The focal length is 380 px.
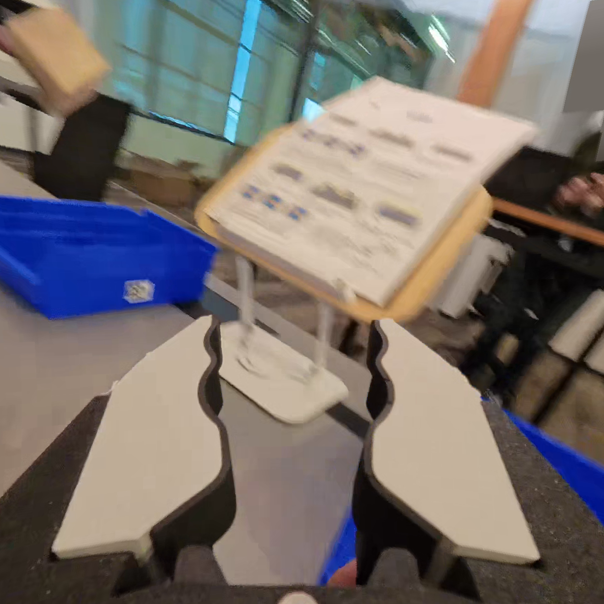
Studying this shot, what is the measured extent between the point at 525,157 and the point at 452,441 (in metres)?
1.809

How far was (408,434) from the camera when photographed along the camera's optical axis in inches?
3.09

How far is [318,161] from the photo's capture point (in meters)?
0.573

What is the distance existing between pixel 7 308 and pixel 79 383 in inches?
7.35

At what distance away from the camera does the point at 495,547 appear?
0.187 feet

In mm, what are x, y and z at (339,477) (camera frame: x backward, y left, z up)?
(-398, -41, -194)

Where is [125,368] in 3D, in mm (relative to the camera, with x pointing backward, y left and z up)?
(-460, 216, -85)

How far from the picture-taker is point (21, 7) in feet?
1.185

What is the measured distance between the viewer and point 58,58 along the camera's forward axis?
335 millimetres

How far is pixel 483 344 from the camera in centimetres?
241.6

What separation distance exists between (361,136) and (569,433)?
8.813 ft

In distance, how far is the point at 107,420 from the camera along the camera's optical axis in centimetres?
7.9

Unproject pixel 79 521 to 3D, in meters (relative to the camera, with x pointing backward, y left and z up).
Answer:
(-0.058, 0.037, -0.037)

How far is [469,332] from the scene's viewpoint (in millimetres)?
3857

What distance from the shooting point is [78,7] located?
456.2 centimetres
